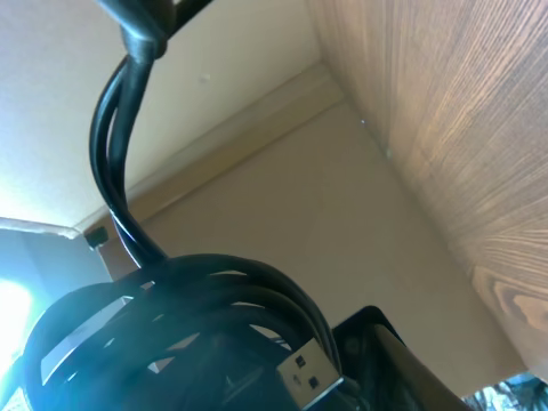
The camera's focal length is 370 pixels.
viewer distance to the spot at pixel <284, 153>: 34 in
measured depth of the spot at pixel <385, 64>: 18 in
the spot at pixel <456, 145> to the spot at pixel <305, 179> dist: 18 in
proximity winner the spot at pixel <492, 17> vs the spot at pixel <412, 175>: The spot at pixel <492, 17>
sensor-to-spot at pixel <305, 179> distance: 33 in
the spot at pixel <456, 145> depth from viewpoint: 16 in
